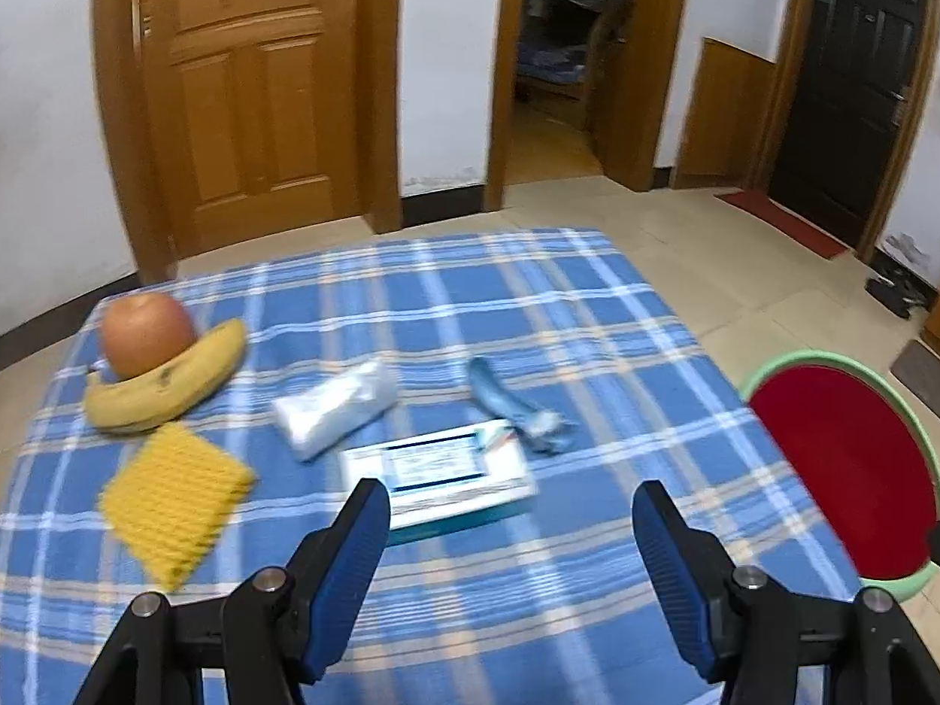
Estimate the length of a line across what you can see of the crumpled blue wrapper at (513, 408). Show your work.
Actual size ≈ 7.2 cm
Edges: (465, 373), (565, 447)
Apparent size = √((565 - 465)² + (447 - 373)²) = 124 px
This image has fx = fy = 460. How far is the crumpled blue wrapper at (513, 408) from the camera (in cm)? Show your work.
Depth = focal length × actual size / apparent size = 460 × 7.2 / 124 = 26.7 cm
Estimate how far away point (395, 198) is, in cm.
155.0
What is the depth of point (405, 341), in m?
0.32
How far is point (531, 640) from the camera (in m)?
0.18
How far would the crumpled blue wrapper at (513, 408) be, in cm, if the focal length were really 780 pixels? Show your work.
Depth = focal length × actual size / apparent size = 780 × 7.2 / 124 = 45.3 cm
